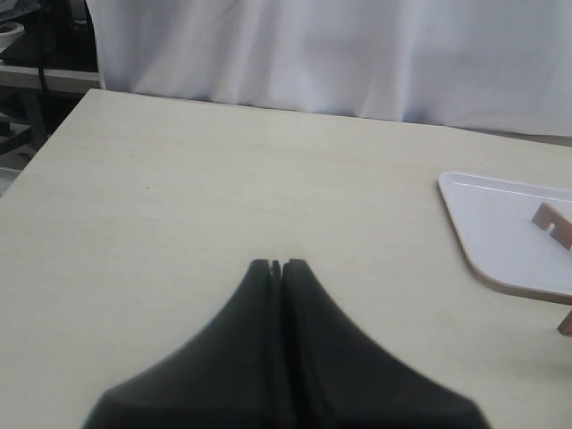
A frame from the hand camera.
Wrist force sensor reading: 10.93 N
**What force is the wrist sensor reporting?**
The wrist sensor is reporting 10.93 N.

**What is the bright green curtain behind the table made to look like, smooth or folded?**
It's white, not green, and looks folded.

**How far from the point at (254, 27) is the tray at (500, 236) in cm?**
43.2 cm.

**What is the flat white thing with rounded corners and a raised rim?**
A shallow tray

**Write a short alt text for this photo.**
A mostly bare pale tabletop with a white tray at the right and a dark gripper in the foreground.

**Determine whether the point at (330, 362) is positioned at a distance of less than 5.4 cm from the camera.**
No.

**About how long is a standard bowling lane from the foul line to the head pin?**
It is 60 feet, or about 18.3 metres, long.

